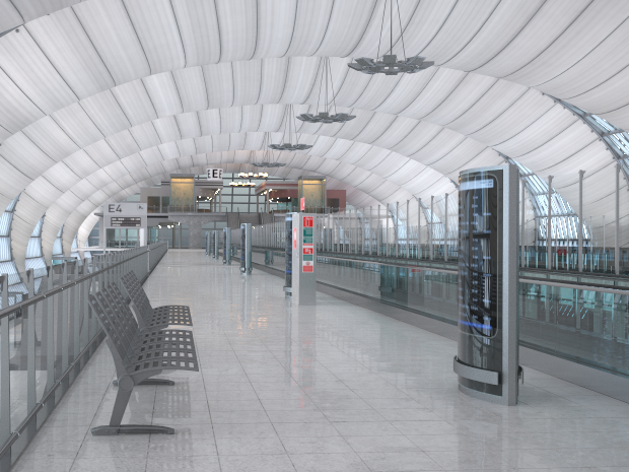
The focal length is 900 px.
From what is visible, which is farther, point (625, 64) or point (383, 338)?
point (625, 64)

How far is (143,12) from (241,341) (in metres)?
34.6

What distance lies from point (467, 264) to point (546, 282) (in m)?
1.84

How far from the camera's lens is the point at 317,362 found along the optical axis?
9.42m

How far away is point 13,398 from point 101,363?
3500mm

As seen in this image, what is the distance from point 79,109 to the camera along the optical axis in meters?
61.2

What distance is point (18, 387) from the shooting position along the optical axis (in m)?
5.84

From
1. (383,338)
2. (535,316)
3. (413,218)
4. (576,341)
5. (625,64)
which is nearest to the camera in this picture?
(576,341)

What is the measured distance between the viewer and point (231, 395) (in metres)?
7.39

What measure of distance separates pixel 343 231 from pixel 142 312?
752 inches

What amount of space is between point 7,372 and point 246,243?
27.7 metres

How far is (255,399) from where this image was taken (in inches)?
284

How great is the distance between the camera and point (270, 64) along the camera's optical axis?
2449 inches

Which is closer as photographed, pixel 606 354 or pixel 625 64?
pixel 606 354

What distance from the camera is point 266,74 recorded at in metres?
63.3

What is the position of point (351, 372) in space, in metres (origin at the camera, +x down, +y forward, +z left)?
(1.32, 8.79, -0.36)

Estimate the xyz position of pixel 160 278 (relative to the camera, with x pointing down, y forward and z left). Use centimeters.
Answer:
(139, 2910, 501)

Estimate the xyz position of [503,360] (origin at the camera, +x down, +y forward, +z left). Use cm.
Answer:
(98, 712, -148)

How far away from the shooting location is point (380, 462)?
17.2 feet

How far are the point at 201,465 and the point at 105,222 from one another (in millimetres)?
28271

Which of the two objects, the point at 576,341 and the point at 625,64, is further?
the point at 625,64

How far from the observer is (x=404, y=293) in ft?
48.1

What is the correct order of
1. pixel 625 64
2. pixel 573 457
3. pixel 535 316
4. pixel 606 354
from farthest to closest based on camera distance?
1. pixel 625 64
2. pixel 535 316
3. pixel 606 354
4. pixel 573 457
